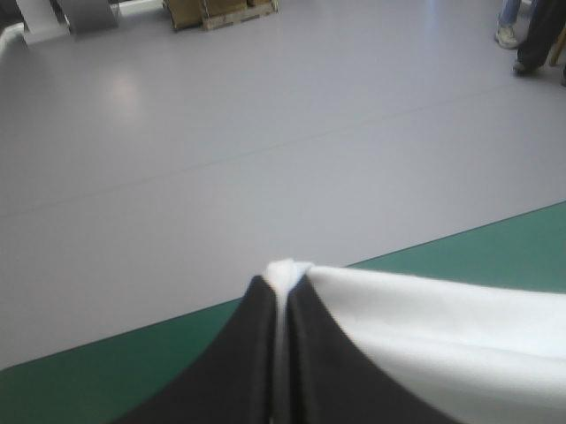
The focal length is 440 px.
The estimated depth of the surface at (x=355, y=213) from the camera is 76 centimeters.
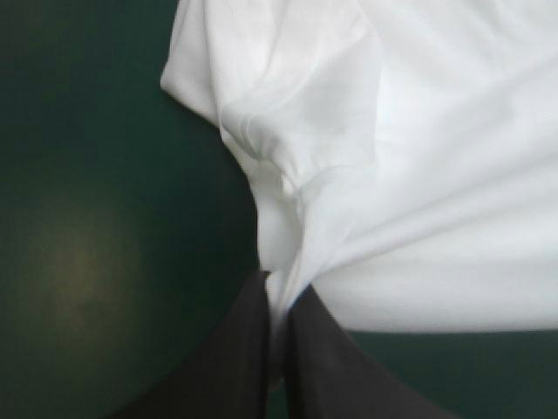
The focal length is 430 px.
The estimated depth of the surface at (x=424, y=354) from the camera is 21 centimeters.
